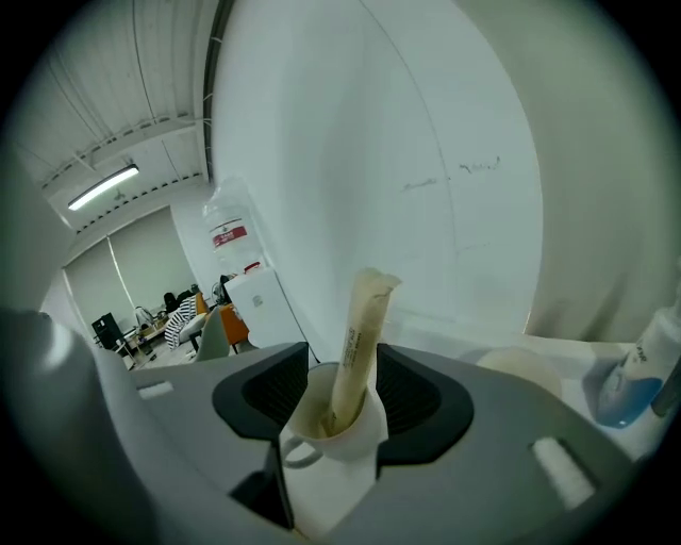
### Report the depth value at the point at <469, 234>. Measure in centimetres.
15.0 centimetres

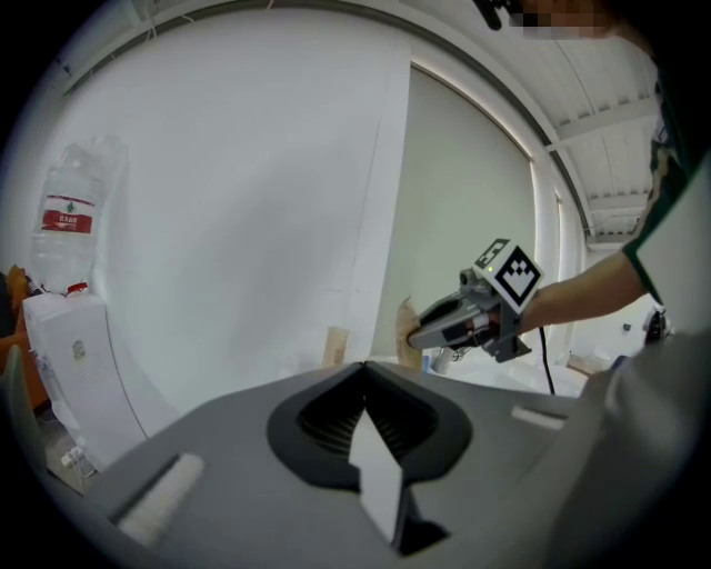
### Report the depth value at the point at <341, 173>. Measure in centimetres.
41.6 centimetres

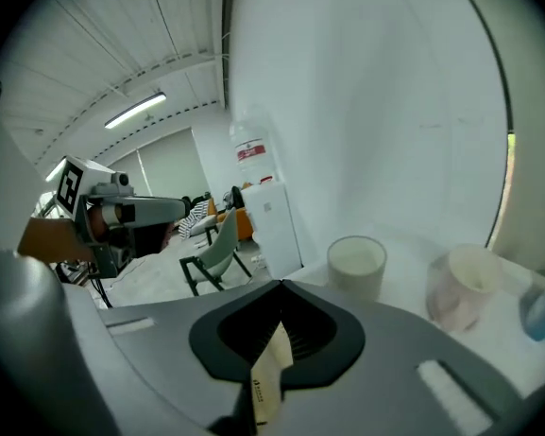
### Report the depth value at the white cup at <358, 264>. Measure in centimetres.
16.5 centimetres

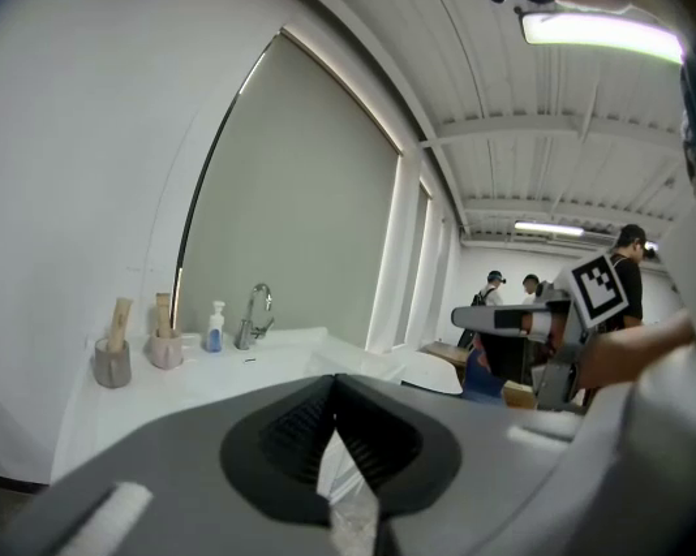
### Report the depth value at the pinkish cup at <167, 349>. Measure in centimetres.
36.7 centimetres

